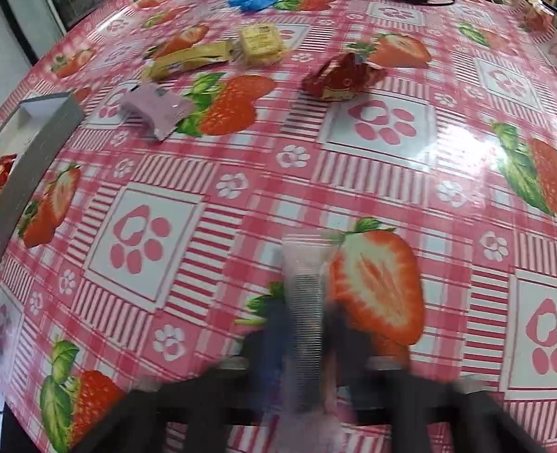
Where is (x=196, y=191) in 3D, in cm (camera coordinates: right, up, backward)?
(-4.9, 2.1, -16.7)

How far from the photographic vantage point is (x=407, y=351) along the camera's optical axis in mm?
110

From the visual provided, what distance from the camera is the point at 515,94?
0.178 m

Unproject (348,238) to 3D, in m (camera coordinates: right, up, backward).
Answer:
(0.035, -0.006, -0.139)

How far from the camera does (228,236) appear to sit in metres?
0.149

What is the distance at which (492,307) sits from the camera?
0.110 metres

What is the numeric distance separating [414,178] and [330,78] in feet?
0.278

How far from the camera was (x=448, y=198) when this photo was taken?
0.141 meters

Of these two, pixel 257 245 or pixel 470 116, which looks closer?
pixel 257 245

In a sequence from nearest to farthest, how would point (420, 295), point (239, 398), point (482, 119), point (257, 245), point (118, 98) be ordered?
1. point (239, 398)
2. point (420, 295)
3. point (257, 245)
4. point (482, 119)
5. point (118, 98)

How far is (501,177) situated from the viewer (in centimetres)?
14.1

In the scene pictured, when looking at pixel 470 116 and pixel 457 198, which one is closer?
pixel 457 198

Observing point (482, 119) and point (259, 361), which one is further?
point (482, 119)

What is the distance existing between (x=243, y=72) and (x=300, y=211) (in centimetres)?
15.2

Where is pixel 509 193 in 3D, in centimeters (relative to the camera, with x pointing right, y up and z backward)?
(14.5, 2.3, -13.6)

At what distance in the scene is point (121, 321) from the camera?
13.6cm

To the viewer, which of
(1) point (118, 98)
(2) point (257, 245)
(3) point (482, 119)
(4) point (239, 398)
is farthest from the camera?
(1) point (118, 98)

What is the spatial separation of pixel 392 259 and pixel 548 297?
0.335ft

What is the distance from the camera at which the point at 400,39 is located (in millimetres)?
229

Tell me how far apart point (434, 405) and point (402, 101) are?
19.5 centimetres

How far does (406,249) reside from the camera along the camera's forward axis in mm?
132

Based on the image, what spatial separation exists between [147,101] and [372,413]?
24.9 cm
